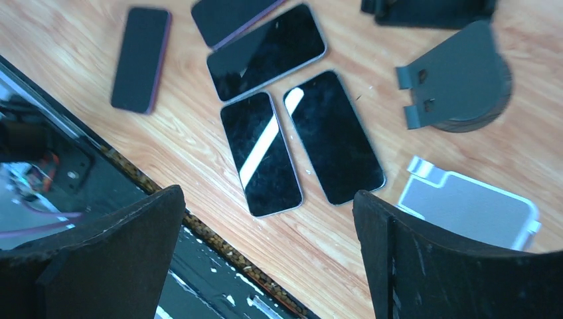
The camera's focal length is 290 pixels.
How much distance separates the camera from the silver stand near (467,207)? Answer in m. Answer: Its depth is about 0.232 m.
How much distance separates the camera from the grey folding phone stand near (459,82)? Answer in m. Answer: Its depth is about 0.243 m.
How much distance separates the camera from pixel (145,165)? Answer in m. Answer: Its depth is about 0.404 m.
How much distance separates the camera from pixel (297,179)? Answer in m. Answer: Its depth is about 0.340 m.
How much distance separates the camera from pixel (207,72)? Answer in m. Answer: Its depth is about 0.376 m.
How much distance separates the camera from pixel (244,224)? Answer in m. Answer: Its depth is about 0.365 m.
